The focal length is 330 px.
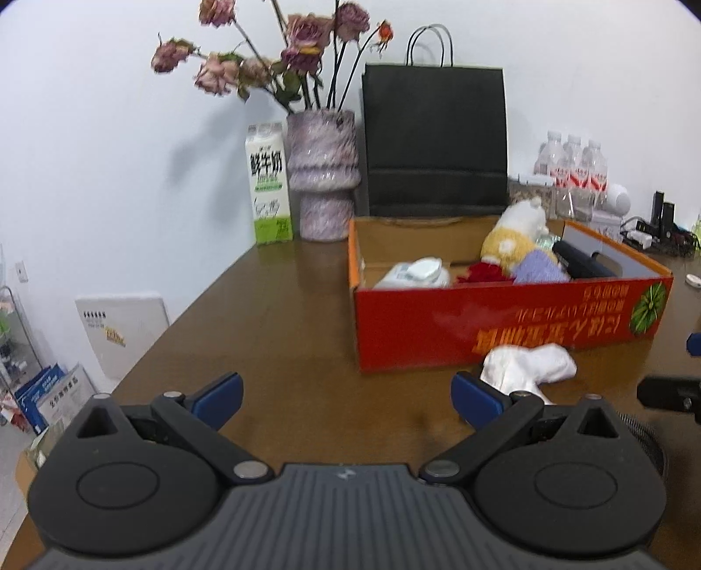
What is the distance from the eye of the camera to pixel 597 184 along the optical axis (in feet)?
1.803

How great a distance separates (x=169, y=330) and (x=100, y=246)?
713 mm

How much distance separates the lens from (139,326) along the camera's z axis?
845mm

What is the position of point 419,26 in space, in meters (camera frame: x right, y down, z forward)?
(0.149, -0.554, 0.498)

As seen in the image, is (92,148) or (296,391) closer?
(296,391)

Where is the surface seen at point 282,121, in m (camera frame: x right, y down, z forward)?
(-0.136, -0.359, 0.609)

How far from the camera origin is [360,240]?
42.6cm

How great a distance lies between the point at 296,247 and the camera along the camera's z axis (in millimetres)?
574

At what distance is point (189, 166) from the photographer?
2.163 ft

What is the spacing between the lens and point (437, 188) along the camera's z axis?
540mm

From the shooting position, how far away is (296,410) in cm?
21.2

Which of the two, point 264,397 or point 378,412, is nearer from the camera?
point 378,412

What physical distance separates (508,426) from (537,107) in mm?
747

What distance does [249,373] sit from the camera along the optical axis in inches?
9.93

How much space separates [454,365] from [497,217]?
0.865 ft

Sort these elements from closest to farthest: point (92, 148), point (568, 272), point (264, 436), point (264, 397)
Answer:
1. point (264, 436)
2. point (264, 397)
3. point (568, 272)
4. point (92, 148)

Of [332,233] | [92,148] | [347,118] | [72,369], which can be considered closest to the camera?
[347,118]

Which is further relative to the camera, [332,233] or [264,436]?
[332,233]

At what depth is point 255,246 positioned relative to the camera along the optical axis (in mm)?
610

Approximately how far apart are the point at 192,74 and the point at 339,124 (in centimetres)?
41.3

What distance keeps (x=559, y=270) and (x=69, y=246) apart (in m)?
1.219

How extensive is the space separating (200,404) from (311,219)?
0.515 m

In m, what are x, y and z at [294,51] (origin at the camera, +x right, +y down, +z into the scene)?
(-0.078, -0.352, 0.378)
